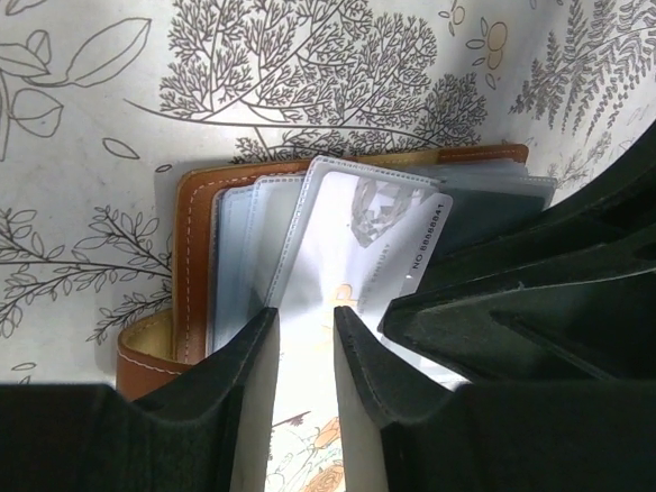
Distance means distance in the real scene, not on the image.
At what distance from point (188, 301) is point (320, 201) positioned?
1.83 inches

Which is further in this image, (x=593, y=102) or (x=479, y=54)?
(x=593, y=102)

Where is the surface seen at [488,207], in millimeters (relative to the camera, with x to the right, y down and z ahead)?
(59, -14, 179)

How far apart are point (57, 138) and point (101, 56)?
1.9 centimetres

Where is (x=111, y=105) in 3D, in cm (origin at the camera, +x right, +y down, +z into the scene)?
(-4.6, -3.0, 10.1)

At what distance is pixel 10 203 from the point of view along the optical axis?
97 mm

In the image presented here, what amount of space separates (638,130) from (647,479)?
32.1cm

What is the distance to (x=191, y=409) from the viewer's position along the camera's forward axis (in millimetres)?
69

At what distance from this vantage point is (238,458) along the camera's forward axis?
0.075 meters

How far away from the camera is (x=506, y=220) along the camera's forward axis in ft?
0.609

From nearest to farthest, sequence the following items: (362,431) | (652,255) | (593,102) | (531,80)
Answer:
1. (362,431)
2. (652,255)
3. (531,80)
4. (593,102)

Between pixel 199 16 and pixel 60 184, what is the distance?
0.156 ft

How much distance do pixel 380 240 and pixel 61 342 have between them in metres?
0.099

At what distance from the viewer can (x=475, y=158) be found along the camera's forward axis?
0.191 metres

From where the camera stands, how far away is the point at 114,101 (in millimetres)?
101

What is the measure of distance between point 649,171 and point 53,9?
17.6 centimetres

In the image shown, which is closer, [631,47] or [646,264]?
[646,264]

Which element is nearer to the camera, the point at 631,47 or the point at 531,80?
the point at 531,80

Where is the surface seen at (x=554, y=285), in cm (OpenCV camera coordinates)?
(6.6, 1.2, 14.3)

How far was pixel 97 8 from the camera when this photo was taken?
0.092 metres

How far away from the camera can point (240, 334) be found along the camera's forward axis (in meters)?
0.116

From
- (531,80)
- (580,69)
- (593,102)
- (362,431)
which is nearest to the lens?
(362,431)

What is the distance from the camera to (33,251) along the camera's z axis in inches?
4.08
